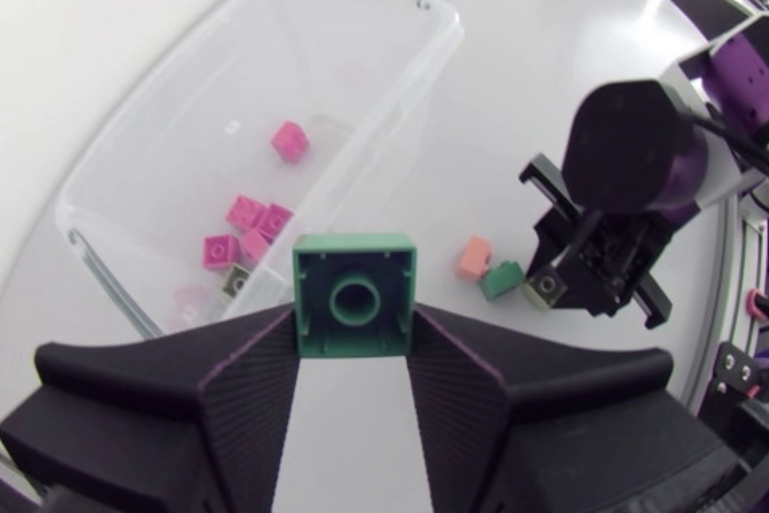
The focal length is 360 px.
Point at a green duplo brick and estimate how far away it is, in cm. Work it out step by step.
Position in the image: (353, 266)
Endpoints: (354, 234), (354, 356)
Size in the image = 356 - 234 = 122 px
Physical size ≈ 3.3 cm
Distance = focal length · physical size / size in the image = 360 · 3.3 / 122 = 9.7 cm
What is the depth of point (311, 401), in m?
0.291
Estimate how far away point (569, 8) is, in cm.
44.6
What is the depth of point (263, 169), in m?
0.394
